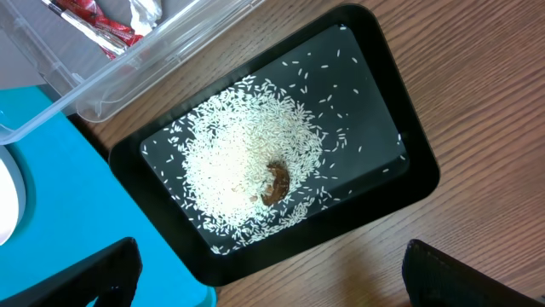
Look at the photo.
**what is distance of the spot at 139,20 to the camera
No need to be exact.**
23 cm

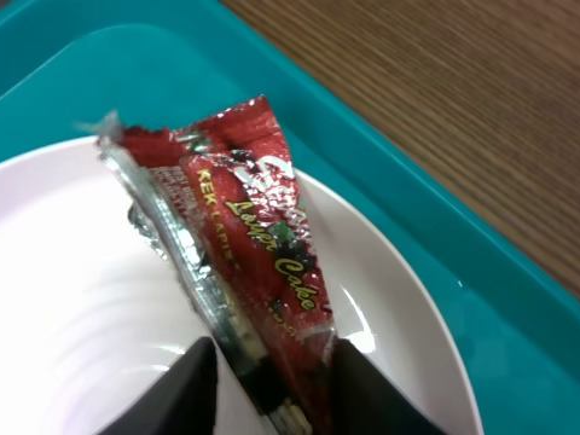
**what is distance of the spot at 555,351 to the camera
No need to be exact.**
13 cm

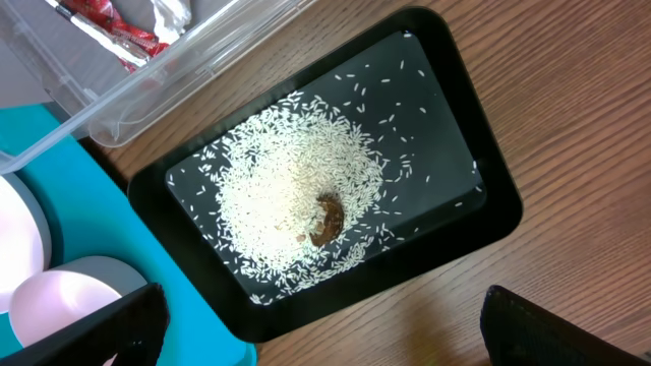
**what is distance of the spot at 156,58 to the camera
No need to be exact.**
17 cm

